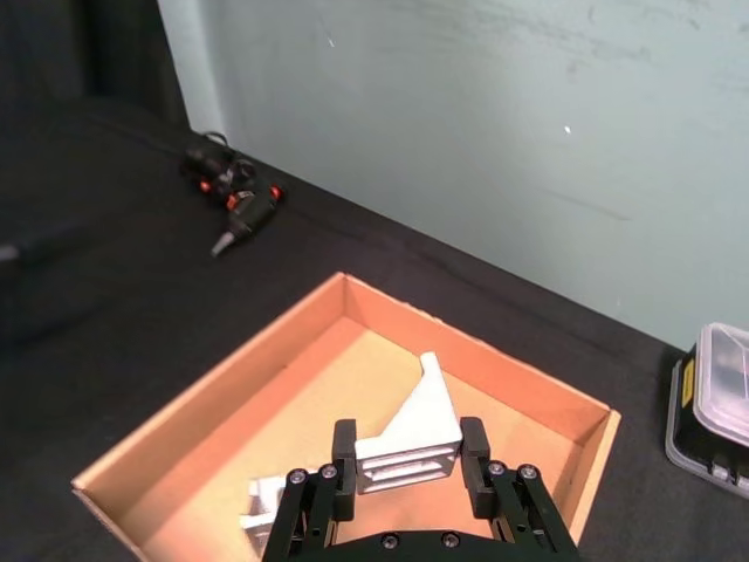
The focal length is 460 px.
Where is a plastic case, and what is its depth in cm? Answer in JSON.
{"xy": [708, 404], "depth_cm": 25.5}
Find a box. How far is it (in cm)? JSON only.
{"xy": [336, 357], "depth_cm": 32.5}
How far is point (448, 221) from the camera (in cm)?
77.5
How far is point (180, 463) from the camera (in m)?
0.258
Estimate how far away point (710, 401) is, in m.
0.256
